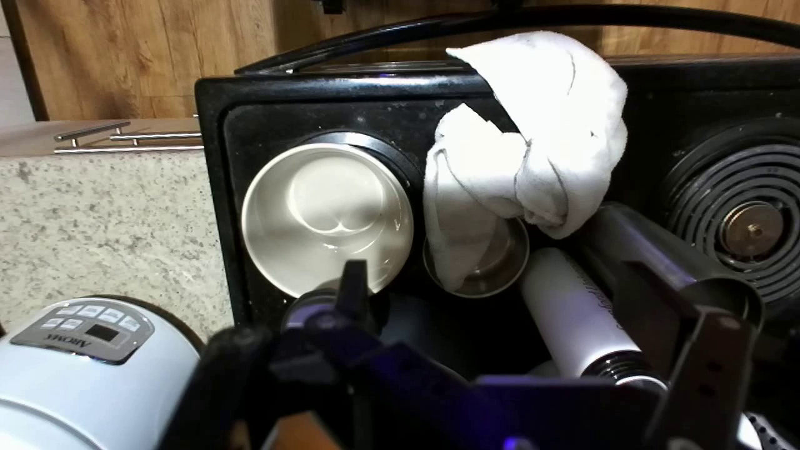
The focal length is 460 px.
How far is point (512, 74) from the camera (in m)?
0.444
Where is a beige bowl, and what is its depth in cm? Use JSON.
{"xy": [325, 219], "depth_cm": 49.7}
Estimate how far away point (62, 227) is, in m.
0.565
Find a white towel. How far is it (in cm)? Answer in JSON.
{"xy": [556, 137], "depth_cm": 41.3}
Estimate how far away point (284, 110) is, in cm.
46.5
